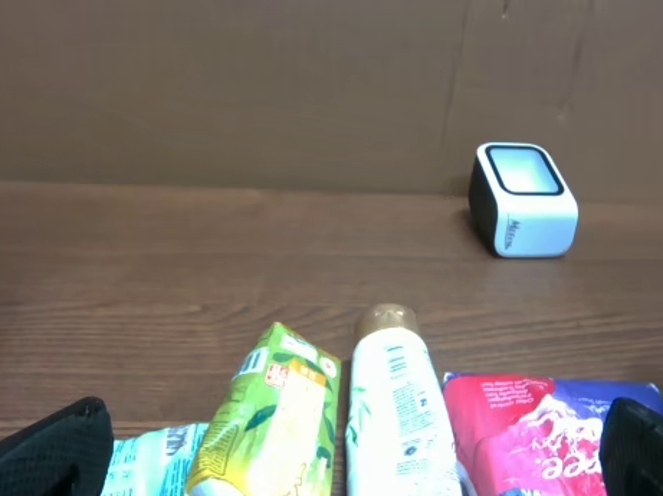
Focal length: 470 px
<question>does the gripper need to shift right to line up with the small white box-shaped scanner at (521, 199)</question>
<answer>Yes</answer>
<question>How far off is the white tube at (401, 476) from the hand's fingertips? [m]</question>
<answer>0.155 metres</answer>
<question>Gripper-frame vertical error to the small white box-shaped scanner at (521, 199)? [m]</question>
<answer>0.083 metres down</answer>
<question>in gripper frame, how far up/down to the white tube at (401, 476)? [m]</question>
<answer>0.124 metres down</answer>
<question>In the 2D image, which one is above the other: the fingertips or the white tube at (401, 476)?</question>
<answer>The fingertips</answer>
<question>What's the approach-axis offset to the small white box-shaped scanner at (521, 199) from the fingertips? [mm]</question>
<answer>388 millimetres</answer>
